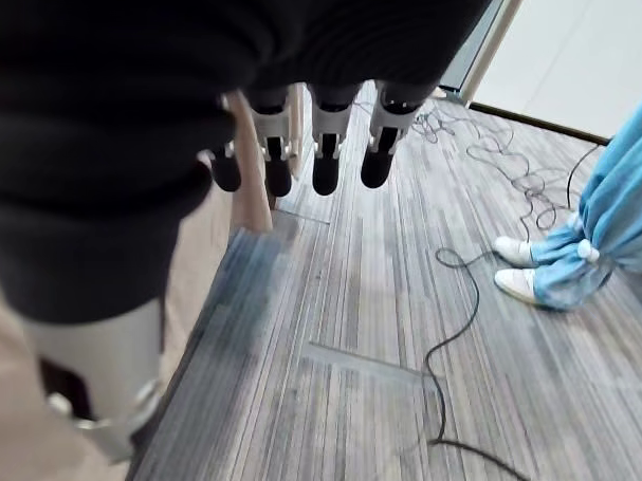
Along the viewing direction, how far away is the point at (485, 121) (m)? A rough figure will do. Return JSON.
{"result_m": 2.06}
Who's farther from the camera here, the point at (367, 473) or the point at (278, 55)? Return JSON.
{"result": "point at (367, 473)"}
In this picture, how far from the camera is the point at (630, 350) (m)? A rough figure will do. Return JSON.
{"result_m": 0.86}
